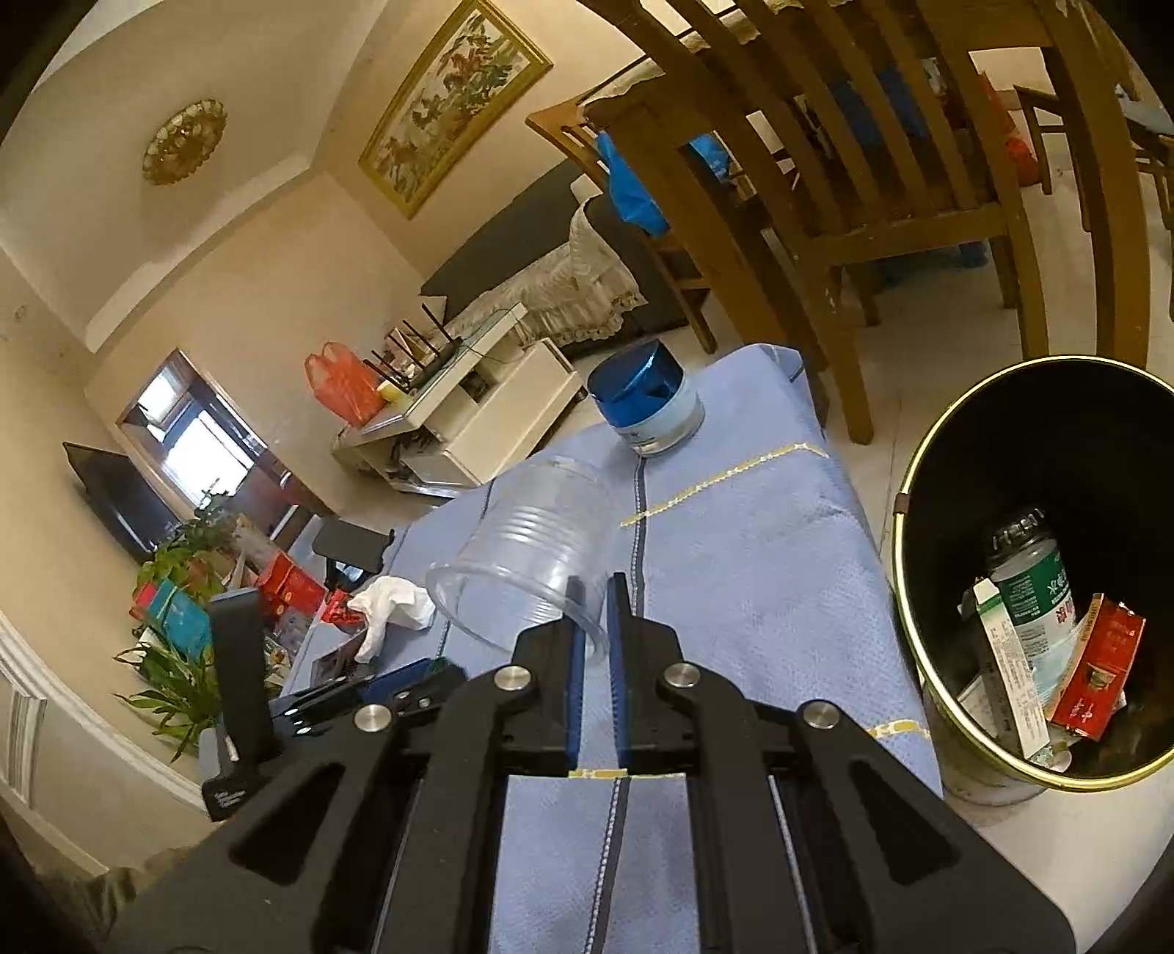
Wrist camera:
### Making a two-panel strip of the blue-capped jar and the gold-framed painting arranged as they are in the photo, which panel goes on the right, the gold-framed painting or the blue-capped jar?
the blue-capped jar

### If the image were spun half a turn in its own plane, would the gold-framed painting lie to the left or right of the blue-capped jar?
right

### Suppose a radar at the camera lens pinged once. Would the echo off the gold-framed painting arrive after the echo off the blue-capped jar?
yes

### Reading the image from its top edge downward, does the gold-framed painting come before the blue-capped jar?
yes

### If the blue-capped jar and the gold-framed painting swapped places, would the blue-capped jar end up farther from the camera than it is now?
yes

